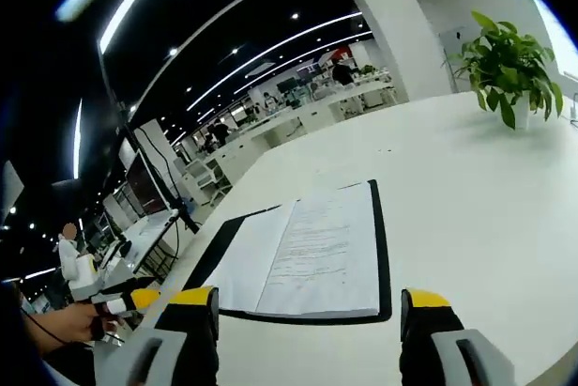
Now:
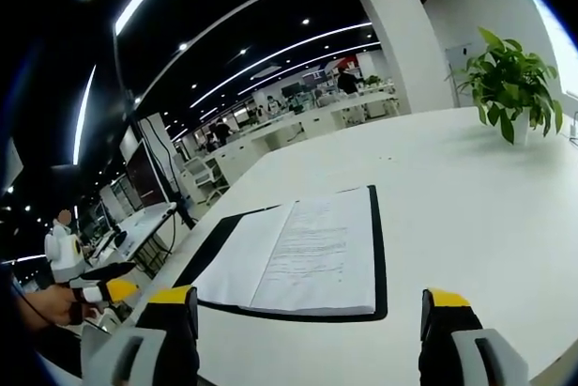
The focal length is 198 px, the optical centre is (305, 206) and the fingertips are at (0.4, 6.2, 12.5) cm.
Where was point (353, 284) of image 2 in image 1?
[356, 286]
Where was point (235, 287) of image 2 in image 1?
[240, 292]
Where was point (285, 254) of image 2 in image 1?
[288, 257]
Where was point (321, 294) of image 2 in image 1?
[325, 297]
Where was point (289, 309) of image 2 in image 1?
[294, 313]
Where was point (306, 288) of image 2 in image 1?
[310, 291]
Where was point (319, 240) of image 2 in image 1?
[322, 241]
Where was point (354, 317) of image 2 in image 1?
[358, 319]
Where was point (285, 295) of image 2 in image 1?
[290, 299]
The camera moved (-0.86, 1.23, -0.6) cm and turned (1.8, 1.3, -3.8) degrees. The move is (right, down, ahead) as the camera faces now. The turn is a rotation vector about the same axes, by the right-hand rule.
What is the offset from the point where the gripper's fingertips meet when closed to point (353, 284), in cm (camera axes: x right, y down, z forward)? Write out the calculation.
In image 1: (356, 286)
Lens distortion: small
Corrected for the turn = (356, 286) rotated by (-1.8, -1.3, 3.8) degrees = (346, 296)
Shift in y = 296 − 284 = 12 px
Pixels from centre = 296 − 206 = 90 px
Depth = (focal length × move down − pixels from centre × move ahead) / shift = (198 × 1.23 − 90 × (-0.6)) / 12 = (243.54 − (-54)) / 12 = 297.54 / 12 = 24.8 cm
Right of the camera ≈ 6.5 cm
Down from the camera ≈ 10.7 cm
Offset = (right, down, depth) − fingertips = (6.5, 10.7, 24.8) − (0.4, 6.2, 12.5) = (6.1, 4.5, 12.3) cm
Is that point where the fingertips would close? no
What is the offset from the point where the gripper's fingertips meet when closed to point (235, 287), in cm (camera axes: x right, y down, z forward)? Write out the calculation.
In image 1: (240, 292)
Lens distortion: too large to triangulate
Estimated depth ≈ 32.2 cm
Right of the camera ≈ -12.7 cm
Down from the camera ≈ 14.8 cm
Offset = (right, down, depth) − fingertips = (-12.7, 14.8, 32.2) − (0.4, 6.2, 12.5) = (-13.1, 8.6, 19.7) cm
Is that point where the fingertips would close? no
